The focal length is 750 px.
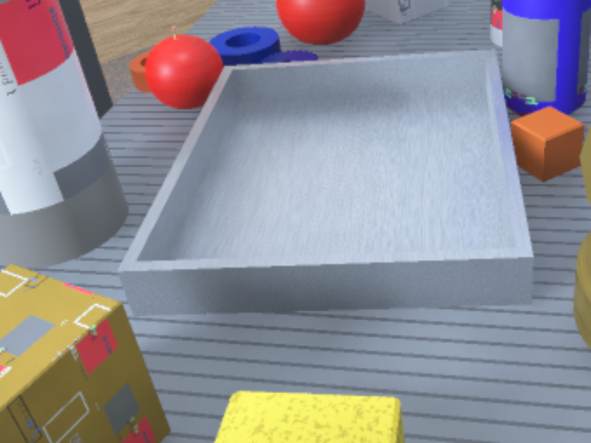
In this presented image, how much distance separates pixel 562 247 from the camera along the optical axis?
40.5 cm

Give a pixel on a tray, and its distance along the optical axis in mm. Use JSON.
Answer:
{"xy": [339, 193], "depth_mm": 477}

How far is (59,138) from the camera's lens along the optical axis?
1.419 ft

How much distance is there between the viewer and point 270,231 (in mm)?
455

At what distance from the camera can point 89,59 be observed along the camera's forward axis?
1.099 meters

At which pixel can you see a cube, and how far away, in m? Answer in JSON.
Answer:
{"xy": [548, 143], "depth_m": 0.441}

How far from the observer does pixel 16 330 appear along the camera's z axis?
29.7cm

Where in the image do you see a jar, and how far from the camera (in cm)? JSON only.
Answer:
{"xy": [548, 9], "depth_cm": 46.6}

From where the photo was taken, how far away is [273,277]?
1.267ft

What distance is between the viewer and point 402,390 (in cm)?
34.3
